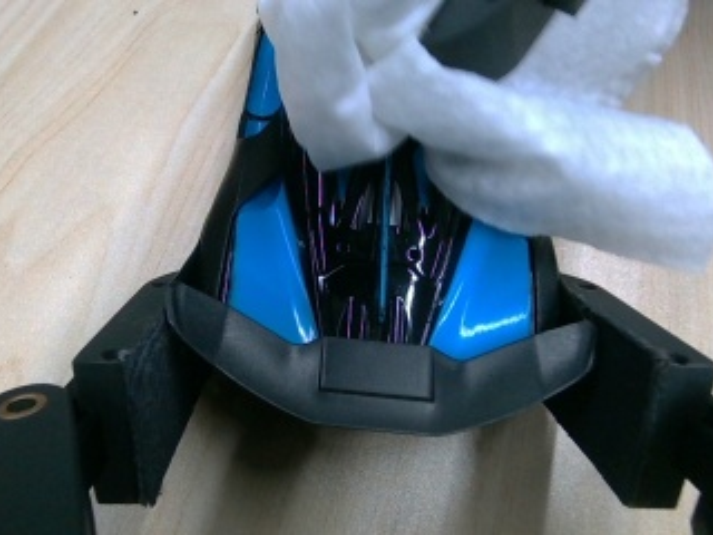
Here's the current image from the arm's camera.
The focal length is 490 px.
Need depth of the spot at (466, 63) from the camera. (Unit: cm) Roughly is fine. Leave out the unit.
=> 8
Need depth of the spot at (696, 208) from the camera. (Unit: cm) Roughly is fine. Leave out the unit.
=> 8
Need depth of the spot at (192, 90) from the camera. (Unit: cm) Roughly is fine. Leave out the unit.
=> 14
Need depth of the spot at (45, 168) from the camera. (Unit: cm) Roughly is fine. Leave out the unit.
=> 12
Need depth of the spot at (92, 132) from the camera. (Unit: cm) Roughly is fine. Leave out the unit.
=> 13
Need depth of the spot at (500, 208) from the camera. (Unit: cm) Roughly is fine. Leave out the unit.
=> 8
